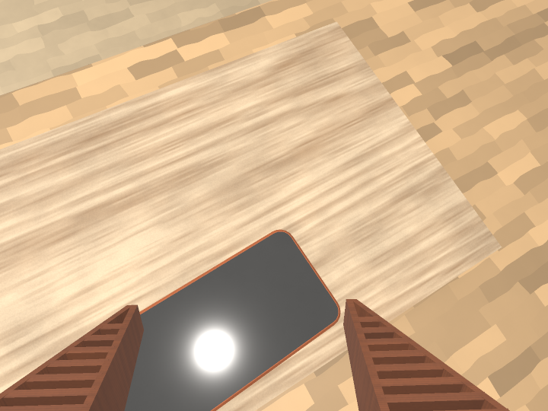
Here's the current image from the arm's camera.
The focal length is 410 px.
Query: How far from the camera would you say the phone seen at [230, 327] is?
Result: It's about 10.2 in away.
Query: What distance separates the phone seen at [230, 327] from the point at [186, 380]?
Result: Looks like 1.5 in.
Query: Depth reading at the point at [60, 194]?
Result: 11.1 in from the camera.
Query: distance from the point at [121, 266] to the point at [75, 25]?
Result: Straight line: 40.8 in.
